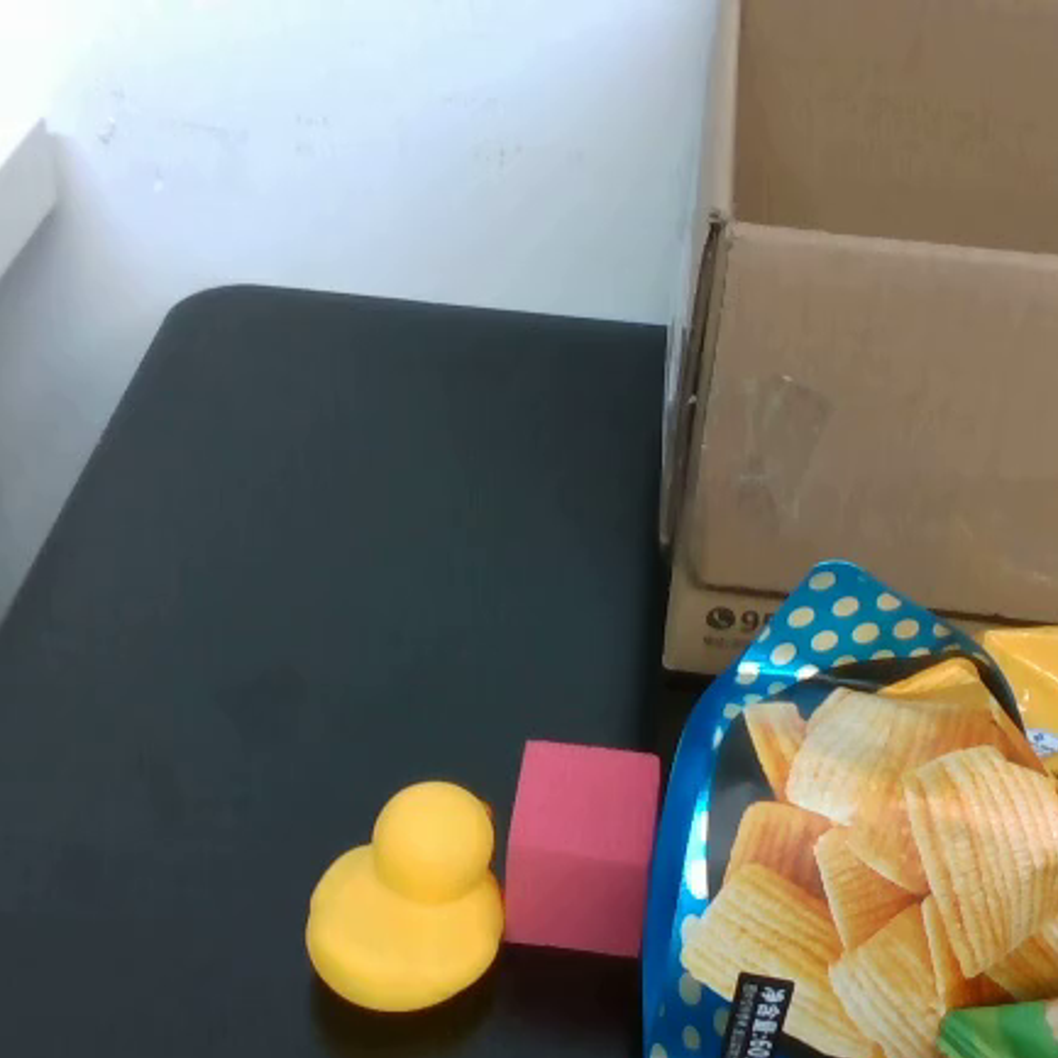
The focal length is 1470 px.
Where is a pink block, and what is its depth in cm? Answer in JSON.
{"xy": [582, 831], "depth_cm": 32.7}
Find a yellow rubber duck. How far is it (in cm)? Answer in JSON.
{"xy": [409, 905], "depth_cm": 32.4}
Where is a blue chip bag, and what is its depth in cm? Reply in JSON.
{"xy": [724, 1051], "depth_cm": 29.4}
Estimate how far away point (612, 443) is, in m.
0.52
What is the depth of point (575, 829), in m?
0.33
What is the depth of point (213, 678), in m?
0.41
